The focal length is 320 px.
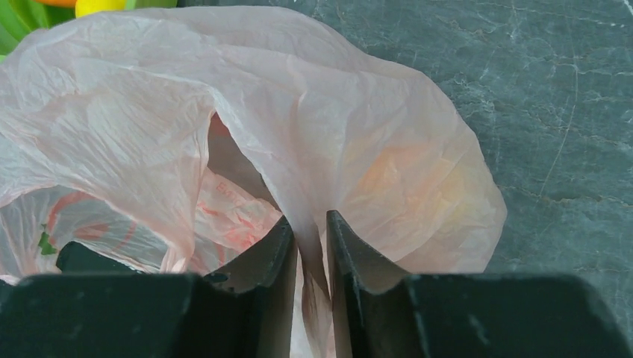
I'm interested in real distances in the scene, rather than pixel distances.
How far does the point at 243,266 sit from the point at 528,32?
0.325 m

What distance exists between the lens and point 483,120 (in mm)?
285

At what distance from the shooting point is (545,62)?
27.8 cm

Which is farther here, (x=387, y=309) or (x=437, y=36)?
(x=437, y=36)

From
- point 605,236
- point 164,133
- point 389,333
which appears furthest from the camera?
point 605,236

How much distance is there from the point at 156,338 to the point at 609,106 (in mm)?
364

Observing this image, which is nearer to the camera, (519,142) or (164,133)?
(164,133)

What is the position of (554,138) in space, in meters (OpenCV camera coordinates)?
(0.206, -0.036, 0.275)

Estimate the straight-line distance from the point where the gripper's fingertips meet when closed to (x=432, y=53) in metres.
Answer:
0.226

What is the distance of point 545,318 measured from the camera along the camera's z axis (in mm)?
30

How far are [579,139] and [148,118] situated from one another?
1.086ft

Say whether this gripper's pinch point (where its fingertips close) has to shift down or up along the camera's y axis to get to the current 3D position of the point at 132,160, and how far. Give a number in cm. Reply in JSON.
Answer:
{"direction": "up", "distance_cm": 2.8}

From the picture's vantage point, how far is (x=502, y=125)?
283mm

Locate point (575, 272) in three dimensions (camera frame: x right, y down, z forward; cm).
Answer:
(22.0, 7.8, 26.9)

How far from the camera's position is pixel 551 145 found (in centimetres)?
27.5

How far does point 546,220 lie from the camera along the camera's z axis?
0.274 m

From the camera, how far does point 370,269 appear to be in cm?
7.9

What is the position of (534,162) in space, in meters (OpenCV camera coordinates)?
(0.190, -0.015, 0.277)

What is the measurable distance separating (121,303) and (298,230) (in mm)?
99

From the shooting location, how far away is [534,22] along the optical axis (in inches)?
11.05

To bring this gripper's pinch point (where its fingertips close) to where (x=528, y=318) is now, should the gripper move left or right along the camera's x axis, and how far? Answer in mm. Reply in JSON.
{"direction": "right", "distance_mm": 21}

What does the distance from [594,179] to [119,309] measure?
34.9 cm

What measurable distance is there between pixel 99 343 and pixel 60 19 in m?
0.426

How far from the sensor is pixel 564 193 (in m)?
0.273

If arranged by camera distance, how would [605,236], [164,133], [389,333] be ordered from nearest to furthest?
[389,333]
[164,133]
[605,236]

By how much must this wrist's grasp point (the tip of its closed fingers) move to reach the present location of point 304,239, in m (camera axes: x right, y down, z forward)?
(-0.003, 0.007, -0.020)
